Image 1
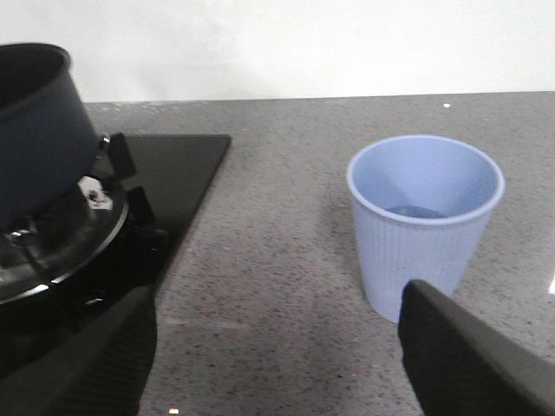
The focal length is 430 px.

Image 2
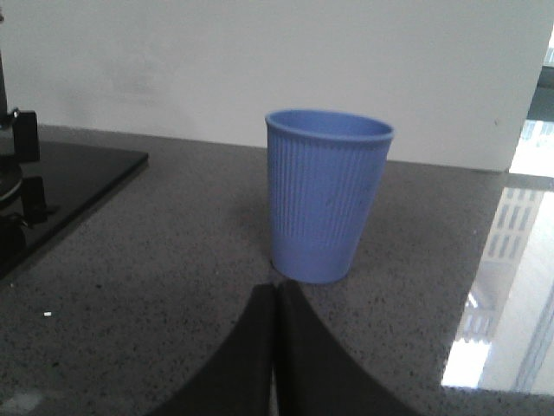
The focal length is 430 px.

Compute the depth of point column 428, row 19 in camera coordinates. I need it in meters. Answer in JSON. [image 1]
{"estimate_m": 0.476}

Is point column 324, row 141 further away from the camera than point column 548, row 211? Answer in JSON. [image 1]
{"estimate": true}

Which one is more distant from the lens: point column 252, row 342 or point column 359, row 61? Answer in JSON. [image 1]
{"estimate": "point column 359, row 61"}

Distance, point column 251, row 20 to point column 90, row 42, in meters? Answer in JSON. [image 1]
{"estimate_m": 0.212}

